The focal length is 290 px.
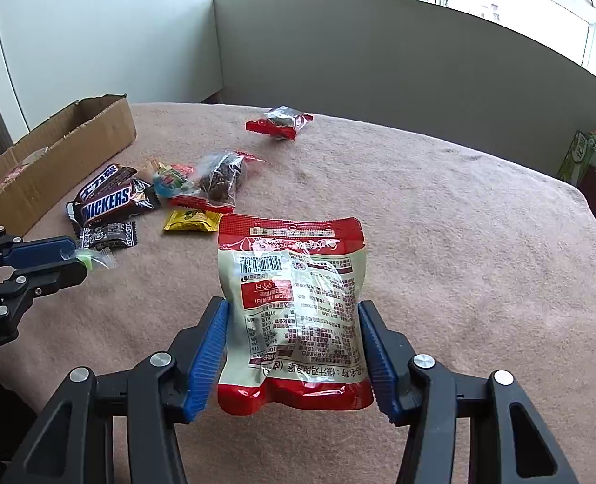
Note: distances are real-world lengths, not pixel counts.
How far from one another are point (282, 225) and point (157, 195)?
153 millimetres

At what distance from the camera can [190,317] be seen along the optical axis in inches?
6.34

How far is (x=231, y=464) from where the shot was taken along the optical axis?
0.348 ft

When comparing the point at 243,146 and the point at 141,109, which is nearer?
the point at 243,146

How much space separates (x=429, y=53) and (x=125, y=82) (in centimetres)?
71.0

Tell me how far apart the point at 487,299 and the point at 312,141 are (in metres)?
0.232

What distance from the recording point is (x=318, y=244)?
14.3 cm

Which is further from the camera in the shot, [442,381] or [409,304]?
[409,304]

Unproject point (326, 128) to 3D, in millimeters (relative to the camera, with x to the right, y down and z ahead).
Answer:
(35, -133, 319)

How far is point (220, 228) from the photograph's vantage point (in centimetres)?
14.0

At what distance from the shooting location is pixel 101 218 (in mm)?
200

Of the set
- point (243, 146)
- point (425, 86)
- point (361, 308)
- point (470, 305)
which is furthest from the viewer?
point (425, 86)

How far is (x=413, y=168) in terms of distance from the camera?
266 mm

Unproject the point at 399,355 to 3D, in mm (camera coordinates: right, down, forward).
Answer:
(32, 36, 82)

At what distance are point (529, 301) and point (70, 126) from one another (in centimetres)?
61.2

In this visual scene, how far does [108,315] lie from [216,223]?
0.350ft

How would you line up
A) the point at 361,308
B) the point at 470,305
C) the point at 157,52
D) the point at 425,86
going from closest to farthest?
the point at 361,308
the point at 470,305
the point at 157,52
the point at 425,86

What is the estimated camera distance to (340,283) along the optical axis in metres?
0.129

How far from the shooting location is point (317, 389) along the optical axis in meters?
0.095

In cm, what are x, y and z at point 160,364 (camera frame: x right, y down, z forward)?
(-4.0, 3.6, 7.2)

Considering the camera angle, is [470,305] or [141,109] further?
[141,109]

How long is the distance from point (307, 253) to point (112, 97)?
0.362 metres

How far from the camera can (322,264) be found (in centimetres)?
13.5
